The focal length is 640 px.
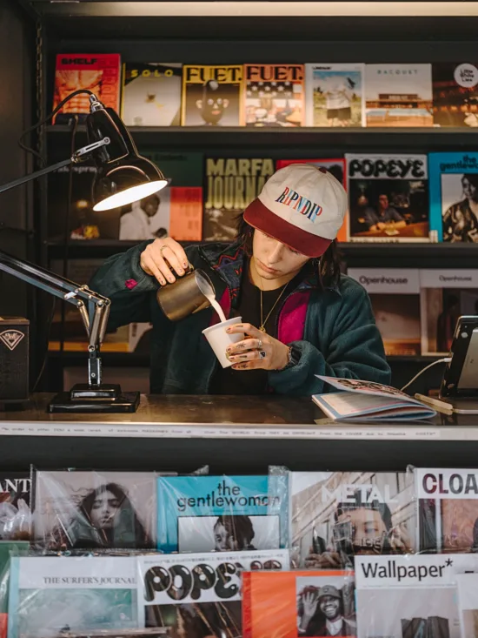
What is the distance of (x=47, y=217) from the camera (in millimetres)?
2631

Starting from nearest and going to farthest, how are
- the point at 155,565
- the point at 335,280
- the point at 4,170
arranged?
the point at 155,565, the point at 335,280, the point at 4,170

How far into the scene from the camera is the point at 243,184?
278cm

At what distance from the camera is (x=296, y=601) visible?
1.11m

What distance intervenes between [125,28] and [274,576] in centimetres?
236

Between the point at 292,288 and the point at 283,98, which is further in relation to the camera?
the point at 283,98

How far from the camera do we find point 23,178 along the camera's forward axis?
1203 mm

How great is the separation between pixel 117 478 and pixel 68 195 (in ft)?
6.03

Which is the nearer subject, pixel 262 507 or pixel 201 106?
pixel 262 507

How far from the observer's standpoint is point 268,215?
1.50 m

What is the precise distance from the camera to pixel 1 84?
219 cm

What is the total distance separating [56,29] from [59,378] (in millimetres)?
1472

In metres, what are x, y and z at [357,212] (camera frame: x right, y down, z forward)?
(0.51, -0.45, 2.76)

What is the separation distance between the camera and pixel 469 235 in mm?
2691

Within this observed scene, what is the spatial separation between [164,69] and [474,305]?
1677 millimetres

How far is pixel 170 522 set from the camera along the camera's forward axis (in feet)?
3.87

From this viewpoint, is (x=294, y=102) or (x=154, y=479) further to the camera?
(x=294, y=102)

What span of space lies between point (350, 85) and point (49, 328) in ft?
5.25

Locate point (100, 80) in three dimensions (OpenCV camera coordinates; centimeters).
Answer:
(-58, -100, 270)

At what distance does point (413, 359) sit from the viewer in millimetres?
2717

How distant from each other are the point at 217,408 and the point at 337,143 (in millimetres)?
1809

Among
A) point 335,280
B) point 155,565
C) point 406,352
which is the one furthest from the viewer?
point 406,352

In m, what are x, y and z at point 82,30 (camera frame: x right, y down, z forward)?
(-0.66, -1.22, 2.73)
